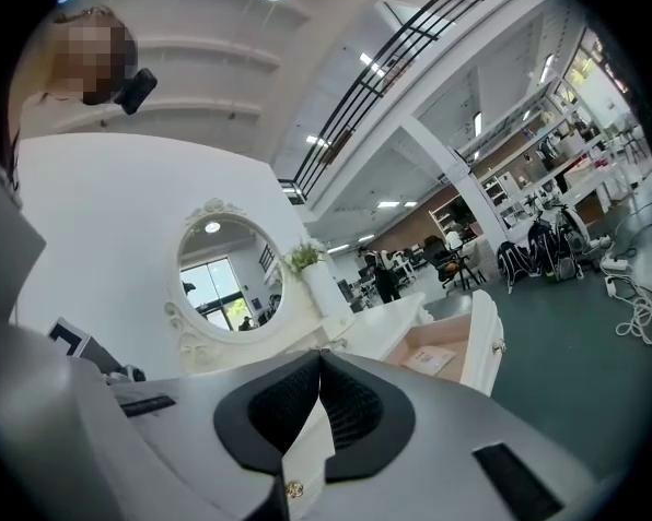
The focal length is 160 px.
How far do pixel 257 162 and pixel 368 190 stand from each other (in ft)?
9.425

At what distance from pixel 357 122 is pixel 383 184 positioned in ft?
4.931

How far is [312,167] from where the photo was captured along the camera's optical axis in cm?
341.5

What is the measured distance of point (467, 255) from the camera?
6.768 ft

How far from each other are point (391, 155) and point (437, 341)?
3.040m

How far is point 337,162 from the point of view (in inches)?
101.80

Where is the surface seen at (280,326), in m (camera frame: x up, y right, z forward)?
(-0.271, -0.187, 0.637)

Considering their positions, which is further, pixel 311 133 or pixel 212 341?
pixel 311 133

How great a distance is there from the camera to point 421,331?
18.12 inches

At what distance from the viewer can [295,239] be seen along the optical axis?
90.7 cm

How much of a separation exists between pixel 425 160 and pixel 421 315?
156.35 inches

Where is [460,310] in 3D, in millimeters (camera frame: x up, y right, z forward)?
(-580, 1590, 1609)

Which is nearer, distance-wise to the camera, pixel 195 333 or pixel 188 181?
pixel 195 333

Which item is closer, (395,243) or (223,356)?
(223,356)

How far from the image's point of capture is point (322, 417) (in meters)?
0.220

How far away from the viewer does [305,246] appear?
696mm

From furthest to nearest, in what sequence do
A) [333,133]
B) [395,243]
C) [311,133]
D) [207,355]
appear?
[395,243], [311,133], [333,133], [207,355]

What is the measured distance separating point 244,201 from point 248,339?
27.73 inches

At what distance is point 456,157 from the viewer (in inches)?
59.02

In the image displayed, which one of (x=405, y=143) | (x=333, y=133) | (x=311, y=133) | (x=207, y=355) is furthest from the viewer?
(x=311, y=133)

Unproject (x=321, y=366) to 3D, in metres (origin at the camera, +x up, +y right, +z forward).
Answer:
(-0.069, -0.003, 0.095)

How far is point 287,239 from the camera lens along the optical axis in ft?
2.840

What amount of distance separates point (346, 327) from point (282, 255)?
0.444 meters
